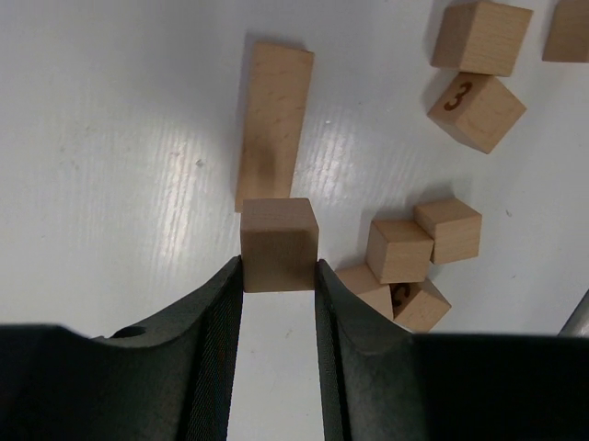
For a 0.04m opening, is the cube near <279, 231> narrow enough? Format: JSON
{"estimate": true}
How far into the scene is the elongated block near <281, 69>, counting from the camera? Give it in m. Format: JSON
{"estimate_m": 0.175}
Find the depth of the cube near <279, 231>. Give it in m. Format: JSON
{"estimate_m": 0.133}
